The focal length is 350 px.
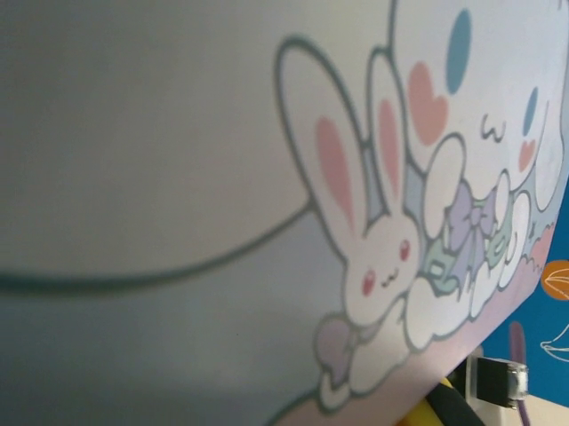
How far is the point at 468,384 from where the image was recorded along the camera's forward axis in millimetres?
200

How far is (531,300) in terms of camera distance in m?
0.554

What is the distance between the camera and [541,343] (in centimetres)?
54.4

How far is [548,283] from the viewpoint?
1.789 ft

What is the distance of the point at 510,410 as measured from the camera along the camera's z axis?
20.2 centimetres

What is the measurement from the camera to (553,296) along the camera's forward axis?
541mm

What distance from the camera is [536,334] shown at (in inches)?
21.57

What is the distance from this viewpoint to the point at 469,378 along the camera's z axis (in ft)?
0.657
